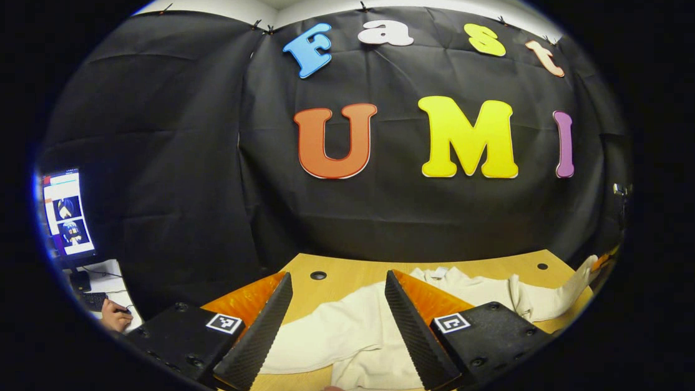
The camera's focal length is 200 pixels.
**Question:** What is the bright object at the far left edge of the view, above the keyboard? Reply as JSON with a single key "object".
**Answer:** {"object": "computer monitor"}

**Question:** Note to self: check how much farther the spot at pixel (319,257) is from the camera than the cream long-sleeved garment at (344,337). Tell me briefly.
**Answer:** About 42 cm.

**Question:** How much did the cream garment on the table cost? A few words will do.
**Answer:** Can't tell from the photo.

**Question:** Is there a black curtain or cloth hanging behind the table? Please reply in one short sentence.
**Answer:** Yes, a black cloth hangs behind the table.

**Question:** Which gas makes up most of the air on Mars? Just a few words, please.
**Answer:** Carbon dioxide

